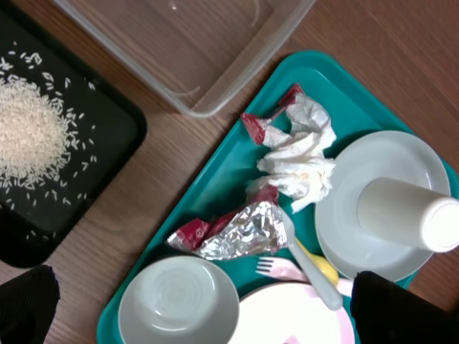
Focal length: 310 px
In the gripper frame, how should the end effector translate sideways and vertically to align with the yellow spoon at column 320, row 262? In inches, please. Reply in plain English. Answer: Aligning the claw with the yellow spoon at column 320, row 262 in gripper coordinates takes 5.3 inches to the right and 7.1 inches down.
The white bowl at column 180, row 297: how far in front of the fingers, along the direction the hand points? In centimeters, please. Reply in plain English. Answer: Along the gripper's pointing direction, the white bowl at column 180, row 297 lies ahead of the fingertips by 18.1 centimeters.
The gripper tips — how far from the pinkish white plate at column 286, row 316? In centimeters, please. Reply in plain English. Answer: Right now, the pinkish white plate at column 286, row 316 is 32.3 centimeters from the gripper tips.
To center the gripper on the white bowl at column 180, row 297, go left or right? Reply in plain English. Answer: The white bowl at column 180, row 297 is positioned to the gripper's left.
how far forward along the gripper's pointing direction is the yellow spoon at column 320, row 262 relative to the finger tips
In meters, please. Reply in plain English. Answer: The approach depth from the fingertips to the yellow spoon at column 320, row 262 is about 0.208 meters.
